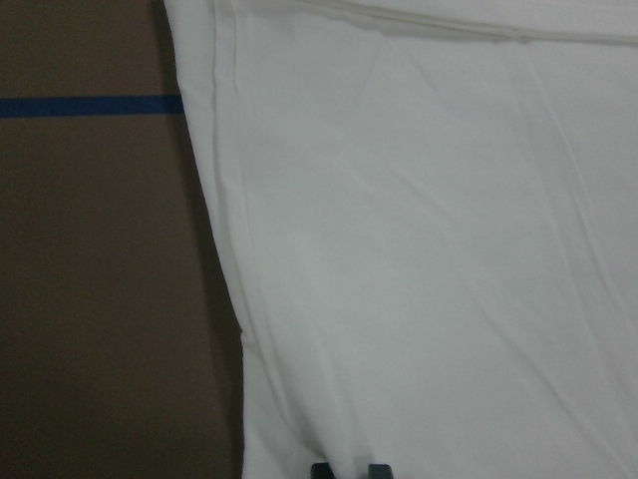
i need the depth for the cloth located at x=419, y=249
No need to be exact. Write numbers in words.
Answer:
Twenty-one centimetres.
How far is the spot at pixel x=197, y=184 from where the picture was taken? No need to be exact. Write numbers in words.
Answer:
Twenty centimetres.
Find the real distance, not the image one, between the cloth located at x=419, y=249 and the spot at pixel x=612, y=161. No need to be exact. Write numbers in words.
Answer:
Thirteen centimetres.
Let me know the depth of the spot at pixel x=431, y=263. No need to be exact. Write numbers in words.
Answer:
Twenty-one centimetres.
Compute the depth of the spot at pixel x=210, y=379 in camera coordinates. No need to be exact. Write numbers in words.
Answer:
Seventeen centimetres.
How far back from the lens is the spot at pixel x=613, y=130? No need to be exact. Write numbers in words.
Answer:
Twenty-five centimetres.
